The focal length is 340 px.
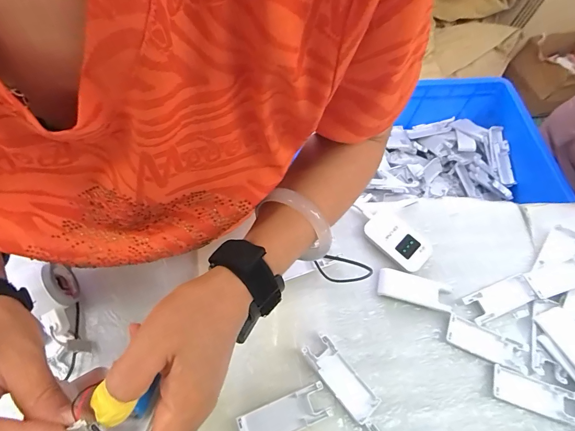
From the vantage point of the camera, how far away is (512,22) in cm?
150.4

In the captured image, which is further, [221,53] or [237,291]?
[237,291]

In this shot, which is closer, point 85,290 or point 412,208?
point 85,290

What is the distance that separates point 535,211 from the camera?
1.857 feet

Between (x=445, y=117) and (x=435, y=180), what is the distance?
0.165 metres

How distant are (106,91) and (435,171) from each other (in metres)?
0.800

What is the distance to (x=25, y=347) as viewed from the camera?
19.8 centimetres

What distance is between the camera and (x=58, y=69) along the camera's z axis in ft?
0.547

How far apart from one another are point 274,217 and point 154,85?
13.3 centimetres

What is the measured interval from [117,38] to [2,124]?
0.084 meters

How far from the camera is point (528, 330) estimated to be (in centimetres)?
47.5

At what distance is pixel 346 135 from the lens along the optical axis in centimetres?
24.1

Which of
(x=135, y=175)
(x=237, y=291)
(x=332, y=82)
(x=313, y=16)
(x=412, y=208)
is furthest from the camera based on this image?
(x=412, y=208)

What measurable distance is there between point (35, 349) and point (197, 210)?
0.129 meters

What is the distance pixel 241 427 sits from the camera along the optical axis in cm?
37.9

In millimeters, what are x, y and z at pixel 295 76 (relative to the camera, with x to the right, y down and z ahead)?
(4, -72, 176)

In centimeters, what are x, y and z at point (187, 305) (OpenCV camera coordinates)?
(-6.0, 5.5, 20.3)

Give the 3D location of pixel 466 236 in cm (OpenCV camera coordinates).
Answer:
(28.1, 3.3, 53.9)

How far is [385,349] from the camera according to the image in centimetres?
45.0

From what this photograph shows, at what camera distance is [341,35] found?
165 millimetres

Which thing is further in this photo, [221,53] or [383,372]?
[383,372]

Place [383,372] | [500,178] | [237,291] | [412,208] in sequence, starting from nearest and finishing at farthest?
[237,291]
[383,372]
[412,208]
[500,178]

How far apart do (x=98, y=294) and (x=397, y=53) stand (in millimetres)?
449
